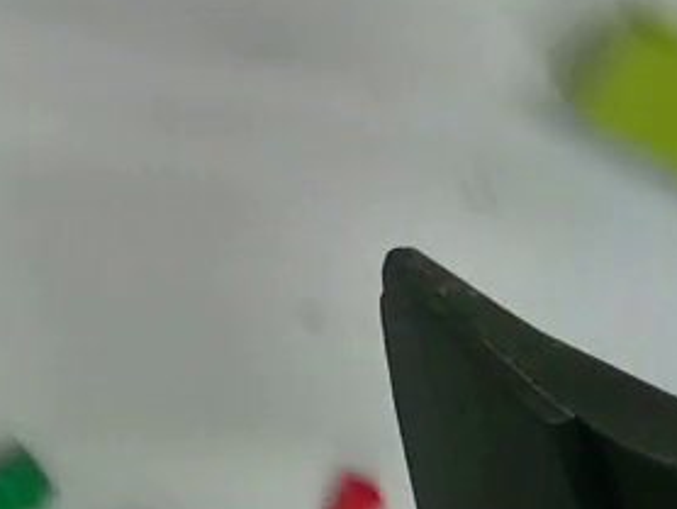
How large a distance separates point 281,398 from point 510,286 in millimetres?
65

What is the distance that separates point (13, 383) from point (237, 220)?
0.266 ft

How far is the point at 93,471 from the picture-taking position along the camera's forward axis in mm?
268

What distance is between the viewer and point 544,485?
0.291 ft

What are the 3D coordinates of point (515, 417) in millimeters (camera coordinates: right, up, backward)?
(16, -15, -95)

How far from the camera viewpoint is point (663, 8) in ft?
0.69

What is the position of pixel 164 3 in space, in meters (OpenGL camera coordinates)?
(-0.040, 0.058, -0.217)

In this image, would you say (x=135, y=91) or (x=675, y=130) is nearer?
(x=675, y=130)

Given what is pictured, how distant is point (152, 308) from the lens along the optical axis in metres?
0.25

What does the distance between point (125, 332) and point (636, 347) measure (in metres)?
0.12

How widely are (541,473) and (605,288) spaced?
0.15 metres

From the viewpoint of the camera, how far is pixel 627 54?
0.18 meters

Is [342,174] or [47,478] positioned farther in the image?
[47,478]

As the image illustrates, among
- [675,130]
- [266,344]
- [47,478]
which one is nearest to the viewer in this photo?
[675,130]

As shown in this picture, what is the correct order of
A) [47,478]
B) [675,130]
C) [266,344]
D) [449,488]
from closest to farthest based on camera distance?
[449,488] → [675,130] → [266,344] → [47,478]

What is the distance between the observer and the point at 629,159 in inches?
8.81

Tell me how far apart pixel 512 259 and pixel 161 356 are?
92 millimetres

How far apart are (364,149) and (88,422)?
0.353 ft

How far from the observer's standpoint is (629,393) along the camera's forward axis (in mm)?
94

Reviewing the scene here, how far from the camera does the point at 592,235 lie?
0.23 metres

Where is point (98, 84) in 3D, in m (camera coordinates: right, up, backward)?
(-0.058, 0.041, -0.225)

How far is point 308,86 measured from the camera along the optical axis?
0.729 ft

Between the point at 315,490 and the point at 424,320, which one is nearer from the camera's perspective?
the point at 424,320
